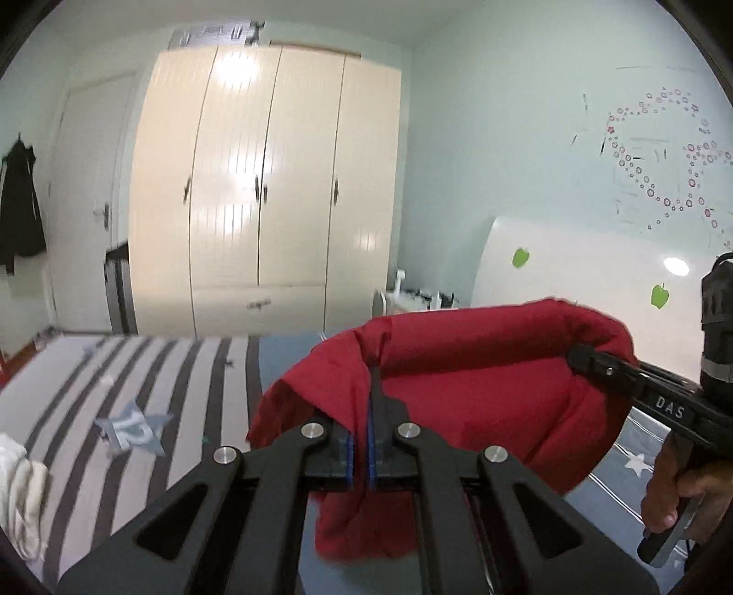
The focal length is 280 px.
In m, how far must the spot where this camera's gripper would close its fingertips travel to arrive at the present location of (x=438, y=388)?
0.038

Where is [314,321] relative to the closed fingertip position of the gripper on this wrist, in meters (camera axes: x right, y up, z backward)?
(-0.276, -0.113, -1.560)

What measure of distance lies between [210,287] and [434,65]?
2419mm

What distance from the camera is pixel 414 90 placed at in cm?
205.8

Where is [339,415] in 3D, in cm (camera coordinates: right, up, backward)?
(-0.7, -3.9, -8.6)

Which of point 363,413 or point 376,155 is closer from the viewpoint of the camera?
point 363,413

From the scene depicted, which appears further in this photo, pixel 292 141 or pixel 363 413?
pixel 292 141

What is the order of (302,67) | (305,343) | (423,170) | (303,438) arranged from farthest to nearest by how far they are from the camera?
(423,170) → (302,67) → (305,343) → (303,438)

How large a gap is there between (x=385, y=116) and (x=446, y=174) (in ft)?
1.883

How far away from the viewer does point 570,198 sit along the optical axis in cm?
84.1

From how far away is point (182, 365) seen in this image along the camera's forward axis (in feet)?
2.328

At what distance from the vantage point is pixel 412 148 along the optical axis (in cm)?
214.2

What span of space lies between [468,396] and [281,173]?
5.088ft

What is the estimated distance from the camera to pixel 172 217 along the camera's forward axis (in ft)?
4.161

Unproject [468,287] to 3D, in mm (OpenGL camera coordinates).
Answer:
(617, 57, -1513)

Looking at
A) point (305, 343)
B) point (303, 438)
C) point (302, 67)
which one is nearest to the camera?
point (303, 438)

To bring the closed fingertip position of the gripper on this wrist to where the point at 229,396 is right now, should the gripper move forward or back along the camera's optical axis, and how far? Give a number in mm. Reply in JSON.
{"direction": "forward", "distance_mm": 486}

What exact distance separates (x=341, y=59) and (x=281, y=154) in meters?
0.763

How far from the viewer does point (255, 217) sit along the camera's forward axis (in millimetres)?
1424

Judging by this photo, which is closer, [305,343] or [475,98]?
[305,343]

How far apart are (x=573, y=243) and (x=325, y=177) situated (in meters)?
1.291

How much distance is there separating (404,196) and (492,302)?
142.7cm

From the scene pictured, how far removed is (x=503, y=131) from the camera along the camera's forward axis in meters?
1.173

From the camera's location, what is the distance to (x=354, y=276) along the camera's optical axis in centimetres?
169.2

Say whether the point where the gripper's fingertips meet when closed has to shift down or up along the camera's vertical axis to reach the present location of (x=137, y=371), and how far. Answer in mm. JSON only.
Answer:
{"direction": "down", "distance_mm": 186}

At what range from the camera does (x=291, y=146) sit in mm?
1368

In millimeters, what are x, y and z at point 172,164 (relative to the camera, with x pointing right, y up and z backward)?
(-1049, 750, -1181)
